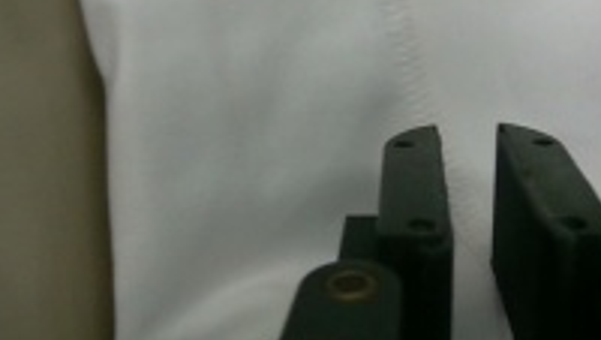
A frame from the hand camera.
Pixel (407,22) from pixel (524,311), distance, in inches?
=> about 2.7 inches
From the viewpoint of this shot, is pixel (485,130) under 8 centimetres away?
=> nope
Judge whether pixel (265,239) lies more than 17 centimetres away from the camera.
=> nope
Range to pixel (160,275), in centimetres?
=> about 11.0 centimetres
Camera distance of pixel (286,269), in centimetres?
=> about 12.3 centimetres
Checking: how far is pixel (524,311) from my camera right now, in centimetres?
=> about 8.2 centimetres
